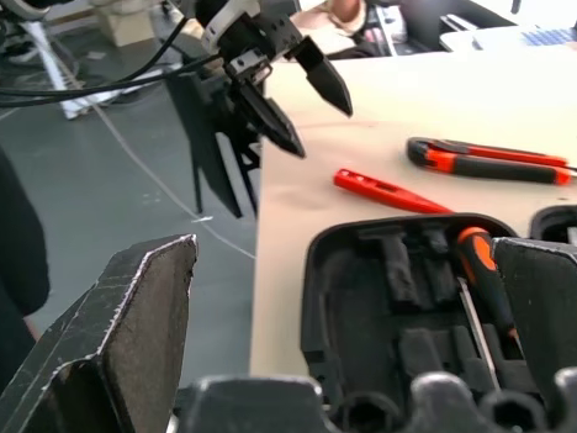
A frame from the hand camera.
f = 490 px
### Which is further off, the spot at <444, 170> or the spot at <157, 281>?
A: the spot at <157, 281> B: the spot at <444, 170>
B

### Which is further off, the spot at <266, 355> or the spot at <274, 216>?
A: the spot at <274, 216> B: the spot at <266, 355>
A

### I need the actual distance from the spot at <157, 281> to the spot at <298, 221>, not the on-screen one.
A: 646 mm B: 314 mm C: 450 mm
B

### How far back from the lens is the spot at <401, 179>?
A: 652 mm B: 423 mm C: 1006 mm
B

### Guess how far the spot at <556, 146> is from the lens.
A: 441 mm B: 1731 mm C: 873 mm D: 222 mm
A

